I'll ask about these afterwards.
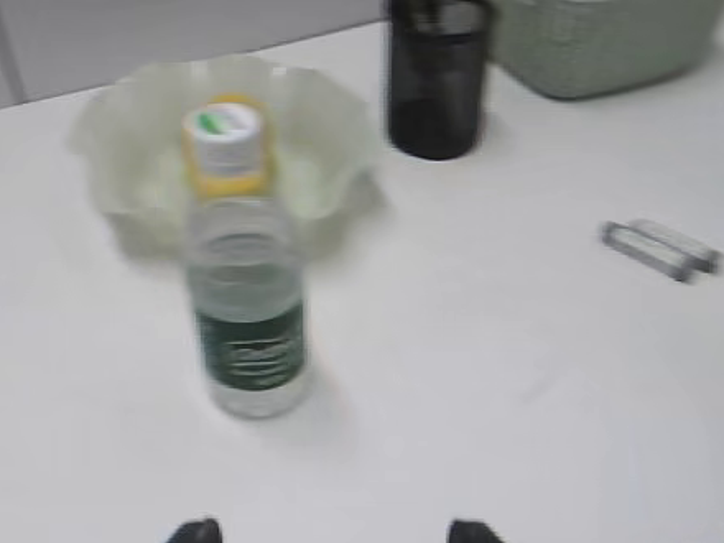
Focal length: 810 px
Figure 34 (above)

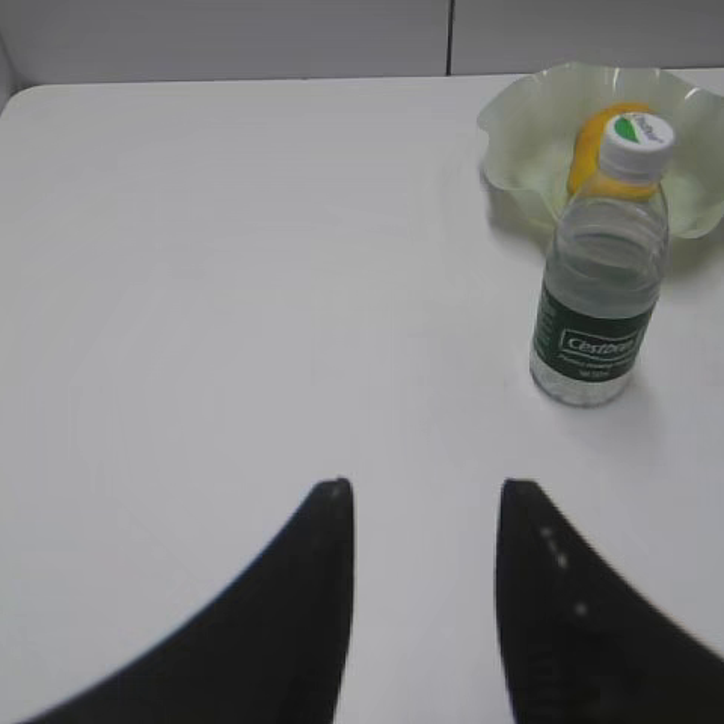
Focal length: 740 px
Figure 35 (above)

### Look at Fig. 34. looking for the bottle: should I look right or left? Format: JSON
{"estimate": "left"}

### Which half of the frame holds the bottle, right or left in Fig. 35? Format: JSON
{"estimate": "right"}

